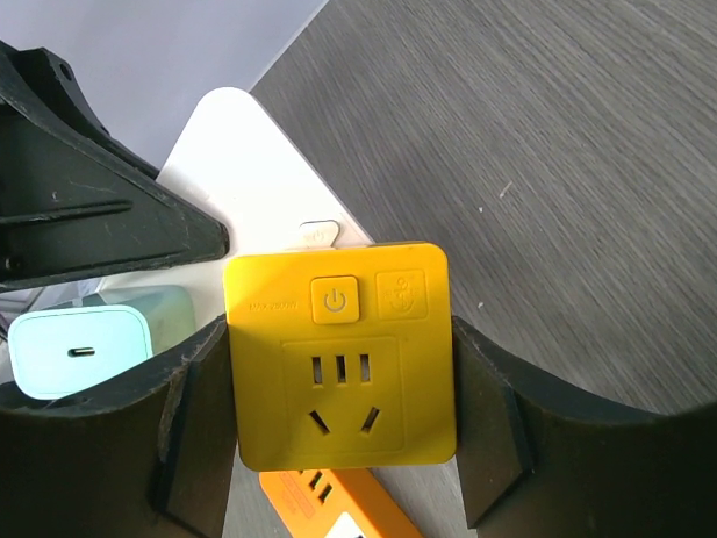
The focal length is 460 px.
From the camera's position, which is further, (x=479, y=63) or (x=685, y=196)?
(x=479, y=63)

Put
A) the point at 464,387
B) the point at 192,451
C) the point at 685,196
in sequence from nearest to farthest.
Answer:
1. the point at 192,451
2. the point at 464,387
3. the point at 685,196

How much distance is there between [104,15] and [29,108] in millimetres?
320

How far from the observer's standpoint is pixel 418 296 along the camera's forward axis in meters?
0.11

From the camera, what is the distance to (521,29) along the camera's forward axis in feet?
0.89

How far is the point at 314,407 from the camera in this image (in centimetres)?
11.6

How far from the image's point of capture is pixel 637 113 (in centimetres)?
22.5

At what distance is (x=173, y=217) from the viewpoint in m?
0.17

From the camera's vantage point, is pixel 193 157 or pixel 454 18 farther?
pixel 454 18

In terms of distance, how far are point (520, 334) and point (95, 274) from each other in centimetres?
19.8

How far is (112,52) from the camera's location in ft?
1.39

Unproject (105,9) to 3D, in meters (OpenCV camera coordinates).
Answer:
(-0.221, -0.226, 0.391)

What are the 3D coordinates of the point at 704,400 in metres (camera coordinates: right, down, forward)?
(0.145, 0.055, 0.190)

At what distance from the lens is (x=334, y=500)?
25.2 cm

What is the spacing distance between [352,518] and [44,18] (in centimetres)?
45.7

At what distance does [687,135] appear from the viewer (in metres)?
0.21

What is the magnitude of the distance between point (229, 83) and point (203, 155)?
0.36m

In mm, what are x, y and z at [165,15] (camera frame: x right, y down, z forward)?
(-177, -232, 412)

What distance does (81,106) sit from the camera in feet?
0.67

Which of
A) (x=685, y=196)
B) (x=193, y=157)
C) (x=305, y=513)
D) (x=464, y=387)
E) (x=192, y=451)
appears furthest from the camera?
(x=305, y=513)

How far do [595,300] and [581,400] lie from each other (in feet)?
0.53

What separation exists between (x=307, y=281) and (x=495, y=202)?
0.577 ft

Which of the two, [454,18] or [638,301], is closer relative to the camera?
[638,301]
